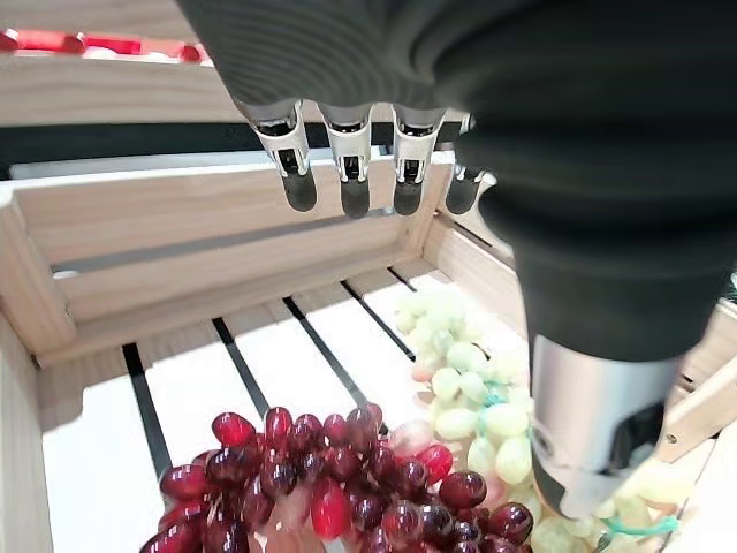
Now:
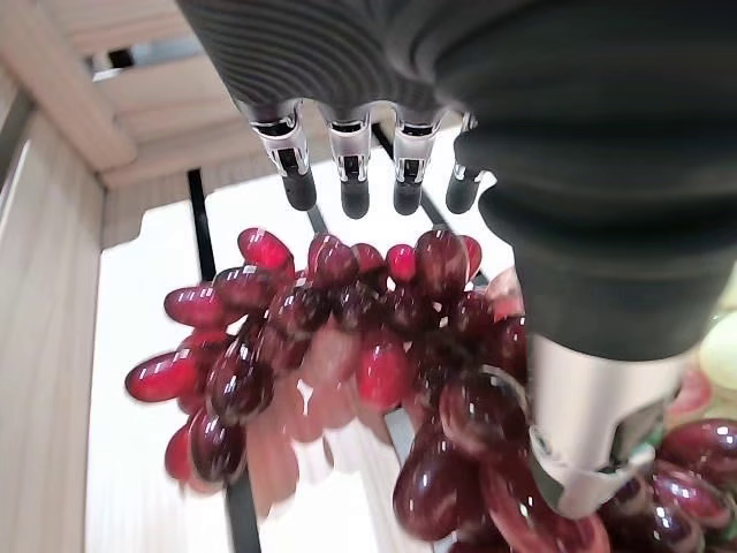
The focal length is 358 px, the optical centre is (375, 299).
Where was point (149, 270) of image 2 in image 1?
[96, 450]
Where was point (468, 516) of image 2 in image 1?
out of view
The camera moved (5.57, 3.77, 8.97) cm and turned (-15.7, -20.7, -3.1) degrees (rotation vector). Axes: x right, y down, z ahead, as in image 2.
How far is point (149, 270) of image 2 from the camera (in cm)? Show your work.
Match in image 1: (96, 450)
Lens distortion: small
Without the rotation = (96, 450) rotated by (15.7, 20.7, 3.1) degrees = (271, 319)
Parallax in x = 271 - 149 = 122 px
Pixels from centre = 271 - 375 = -104 px
Depth = (focal length * move right - pixels from centre * move ahead) / parallax = (358 * 5.57 - (-104) * 8.97) / 122 = (1994.06 - (-932.88)) / 122 = 2926.94 / 122 = 24.0 cm
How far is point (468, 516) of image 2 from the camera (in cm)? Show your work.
Match in image 1: out of view, so can't triangulate
Depth by eye ~ 11.7 cm
